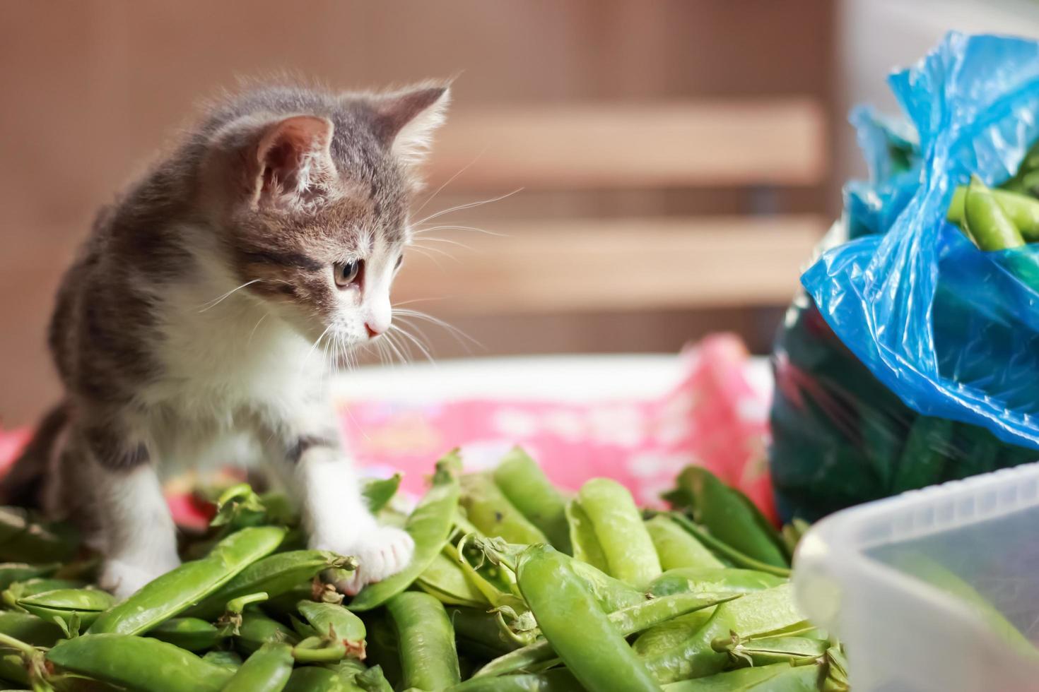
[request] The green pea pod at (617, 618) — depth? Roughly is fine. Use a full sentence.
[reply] The green pea pod at (617, 618) appears at a camera distance of 38 cm.
